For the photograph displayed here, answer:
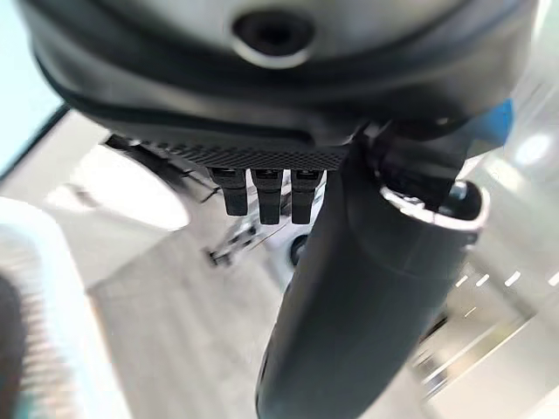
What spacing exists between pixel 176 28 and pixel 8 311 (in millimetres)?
304

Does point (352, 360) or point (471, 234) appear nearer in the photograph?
point (471, 234)

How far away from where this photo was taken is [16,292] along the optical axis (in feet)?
0.744

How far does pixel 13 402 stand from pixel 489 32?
354 millimetres

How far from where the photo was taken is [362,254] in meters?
0.066

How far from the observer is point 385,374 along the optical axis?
0.093 meters

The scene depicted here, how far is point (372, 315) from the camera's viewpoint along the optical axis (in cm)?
7.7

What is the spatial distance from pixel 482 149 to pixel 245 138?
0.178ft

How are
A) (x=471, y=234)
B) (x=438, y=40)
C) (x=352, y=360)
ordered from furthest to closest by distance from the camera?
(x=352, y=360)
(x=471, y=234)
(x=438, y=40)

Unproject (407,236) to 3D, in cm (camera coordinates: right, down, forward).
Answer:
(2.9, 0.4, 6.7)

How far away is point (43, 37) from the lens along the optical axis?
5.6 centimetres

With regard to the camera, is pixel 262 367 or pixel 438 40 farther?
pixel 262 367

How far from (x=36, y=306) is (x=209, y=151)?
0.260 metres

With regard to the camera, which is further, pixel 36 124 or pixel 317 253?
pixel 36 124

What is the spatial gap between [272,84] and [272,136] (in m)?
0.012

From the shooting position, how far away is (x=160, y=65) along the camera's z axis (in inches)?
2.08

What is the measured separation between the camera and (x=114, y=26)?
5.3 centimetres

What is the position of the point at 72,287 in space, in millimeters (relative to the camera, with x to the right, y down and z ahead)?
(-180, 56, 217)

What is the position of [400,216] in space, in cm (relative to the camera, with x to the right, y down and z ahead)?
(2.7, -0.1, 6.5)

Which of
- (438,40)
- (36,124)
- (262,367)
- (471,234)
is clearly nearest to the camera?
(438,40)

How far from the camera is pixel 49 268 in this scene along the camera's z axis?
225 millimetres

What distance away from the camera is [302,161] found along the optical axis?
0.081m

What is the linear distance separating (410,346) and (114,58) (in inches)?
4.35
